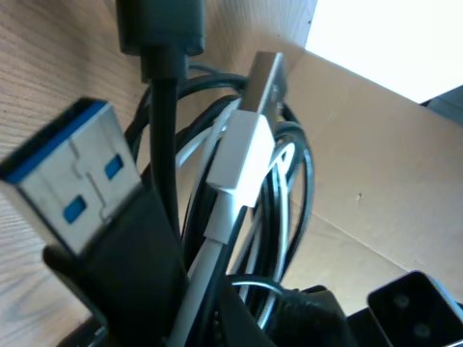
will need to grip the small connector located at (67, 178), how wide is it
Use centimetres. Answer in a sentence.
For the small connector located at (67, 178), the width is 1.9 cm.
